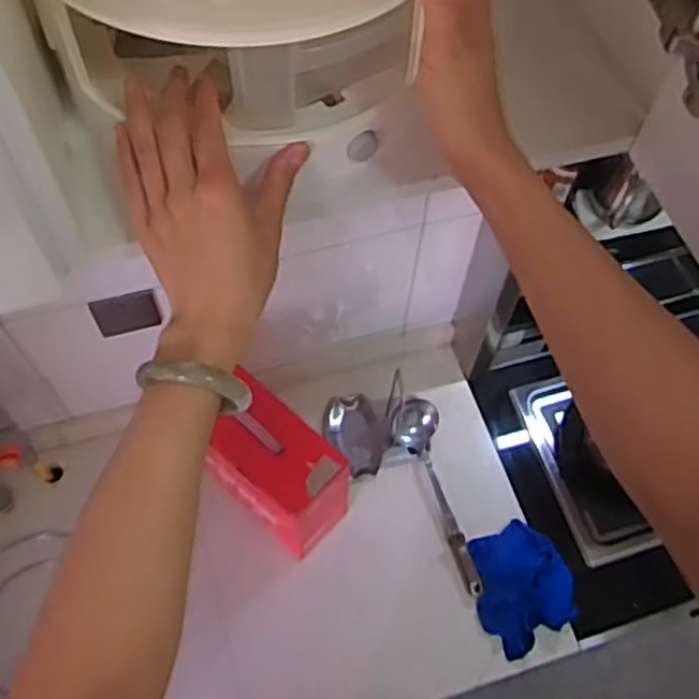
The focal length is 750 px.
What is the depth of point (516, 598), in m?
1.214
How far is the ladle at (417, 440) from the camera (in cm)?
127.4
